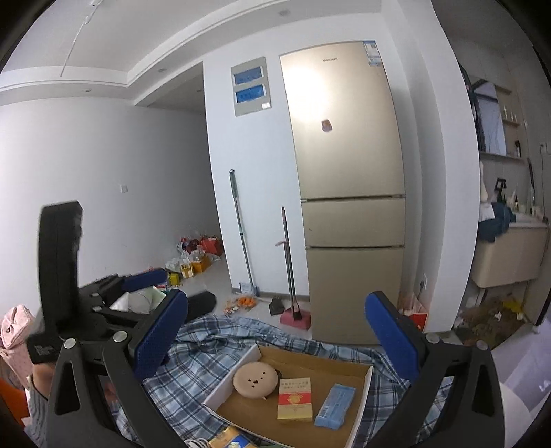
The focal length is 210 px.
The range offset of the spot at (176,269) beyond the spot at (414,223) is 53 inches.
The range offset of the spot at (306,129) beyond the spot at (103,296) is 32 inches.
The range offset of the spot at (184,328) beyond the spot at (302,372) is 3 inches.
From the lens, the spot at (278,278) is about 75 inches away.
